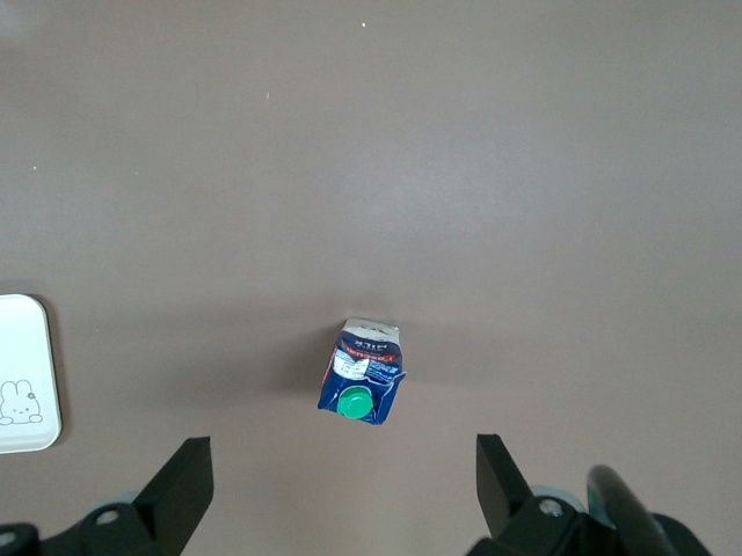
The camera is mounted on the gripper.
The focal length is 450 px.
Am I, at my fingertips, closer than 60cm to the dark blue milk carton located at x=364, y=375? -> yes
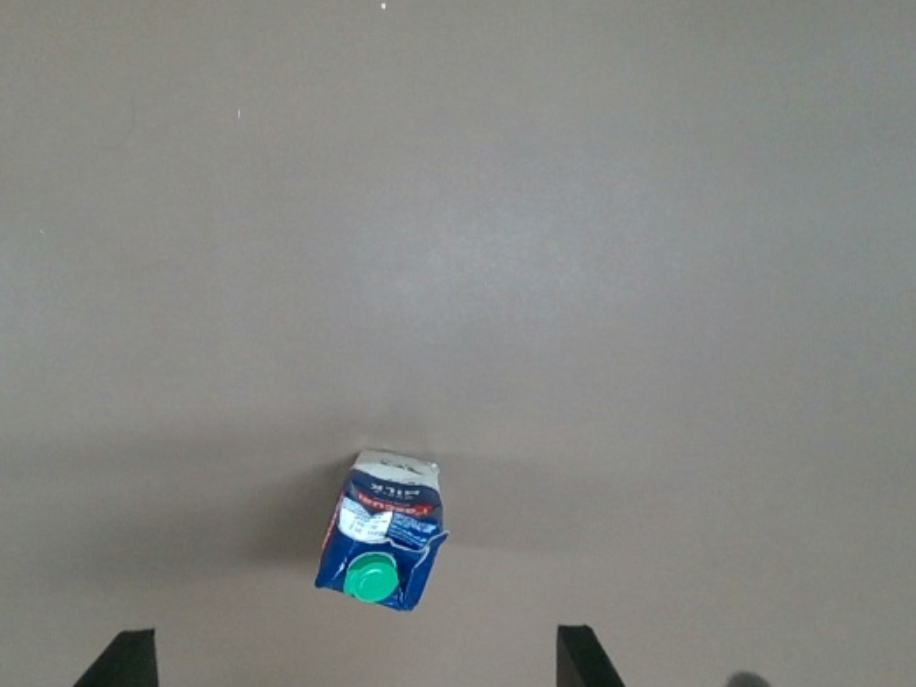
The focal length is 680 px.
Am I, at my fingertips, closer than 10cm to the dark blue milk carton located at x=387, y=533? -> no
